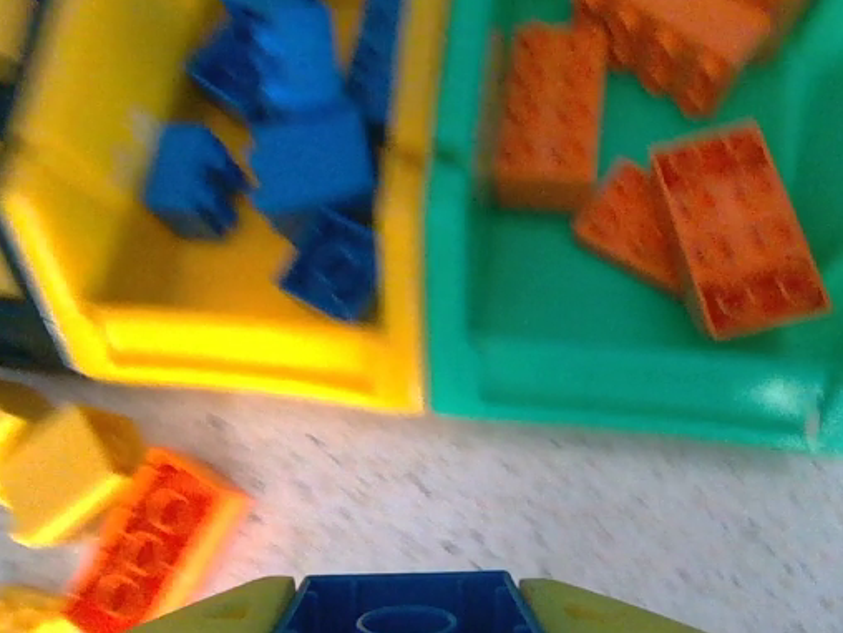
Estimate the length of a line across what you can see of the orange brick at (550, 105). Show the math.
Physical span ≈ 6.4 cm
Edge pixels: (540, 208), (559, 25)
Apparent span = √((559 - 540)² + (208 - 25)²) = 184 px
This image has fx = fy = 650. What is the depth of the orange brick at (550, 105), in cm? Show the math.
Distance = focal length · physical span / apparent span = 650 · 6.4 / 184 = 22.6 cm
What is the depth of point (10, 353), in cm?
22.4
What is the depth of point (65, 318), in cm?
20.2
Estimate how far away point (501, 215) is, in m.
0.232
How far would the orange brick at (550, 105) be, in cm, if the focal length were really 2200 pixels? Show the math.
Distance = focal length · physical span / apparent span = 2200 · 6.4 / 184 = 76.5 cm
